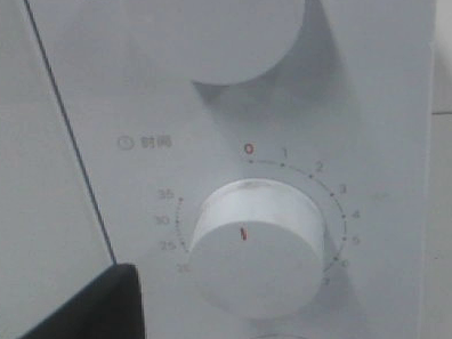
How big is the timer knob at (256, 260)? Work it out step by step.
Actual size ≈ 3.9 cm
Endpoints: (256, 179), (256, 320)
Size in pixels = 320 - 179 = 141 px
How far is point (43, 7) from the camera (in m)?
0.126
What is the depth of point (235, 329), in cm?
18.5
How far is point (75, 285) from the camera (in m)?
0.175
